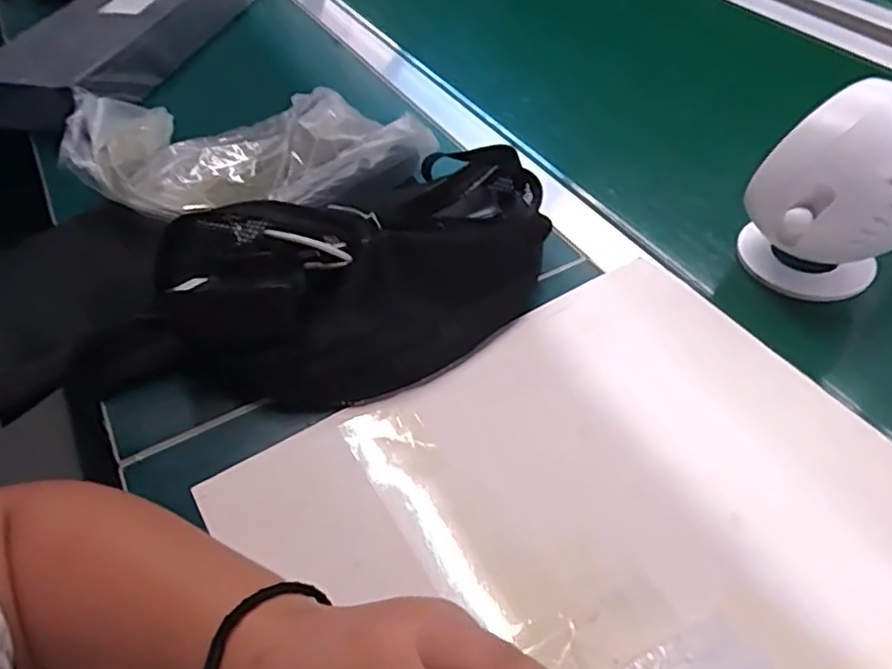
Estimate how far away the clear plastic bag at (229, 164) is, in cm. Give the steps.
Edge pixels: (60, 149), (437, 147)
True size ~ 30.7 cm
Apparent size = sqrt((437 - 60)**2 + (149 - 147)**2) = 377 px
Focal length ~ 670 px
Depth = focal length * true size / apparent size = 670 * 30.7 / 377 = 54.6 cm
